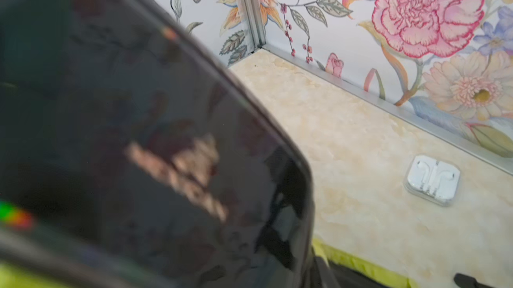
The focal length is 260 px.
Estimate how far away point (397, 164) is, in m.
0.40
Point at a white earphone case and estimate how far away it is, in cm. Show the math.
Position in the image: (433, 180)
Edge pixels: (426, 198), (439, 160)
Apparent size = sqrt((439 - 426)**2 + (198 - 160)**2) = 40 px
Physical size ~ 5.8 cm
Distance = focal length * physical size / apparent size = 260 * 5.8 / 40 = 37.7 cm
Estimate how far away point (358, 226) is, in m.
0.35
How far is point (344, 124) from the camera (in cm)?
47.6
